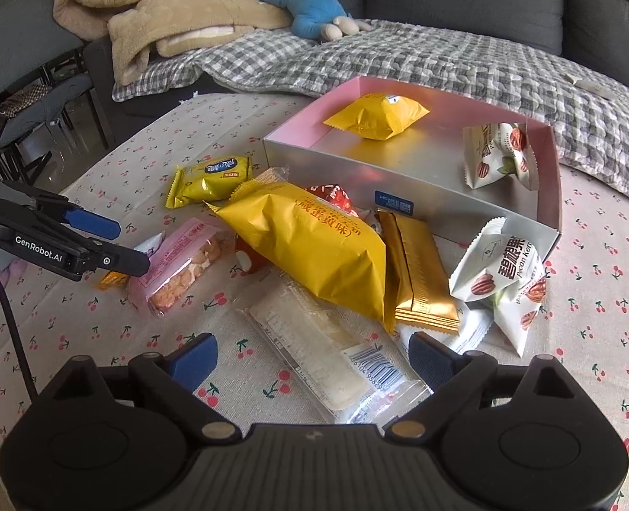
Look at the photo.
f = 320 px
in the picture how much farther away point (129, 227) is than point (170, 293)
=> by 8 cm
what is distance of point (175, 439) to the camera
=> 5 cm, roughly.
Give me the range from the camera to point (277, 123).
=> Estimated at 41 cm.
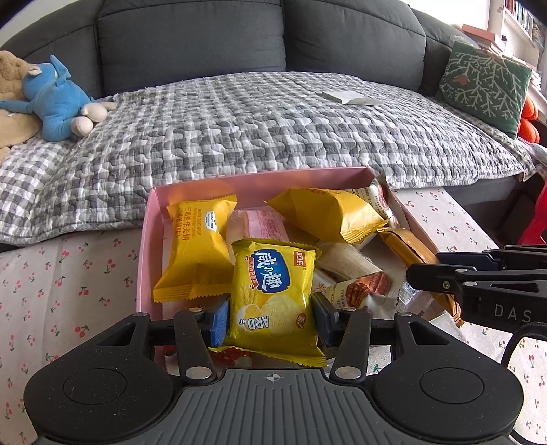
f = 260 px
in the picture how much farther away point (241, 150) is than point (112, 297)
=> by 9 cm
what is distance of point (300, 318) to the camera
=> 13 cm, roughly.
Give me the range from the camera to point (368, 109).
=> Estimated at 38 cm.
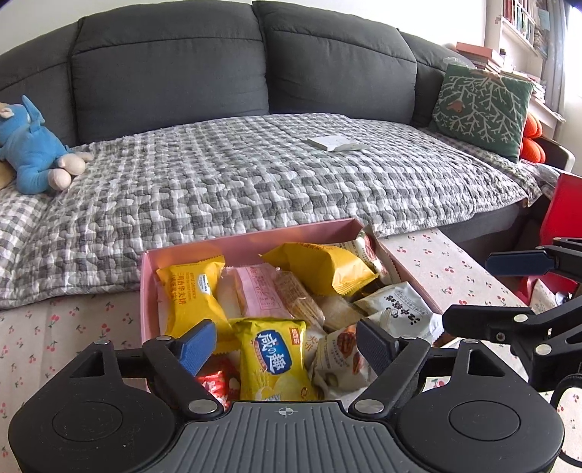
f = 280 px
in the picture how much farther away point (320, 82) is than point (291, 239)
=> by 45 cm
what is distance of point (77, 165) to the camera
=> 42 cm, roughly.
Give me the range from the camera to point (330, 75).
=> Estimated at 78 cm.
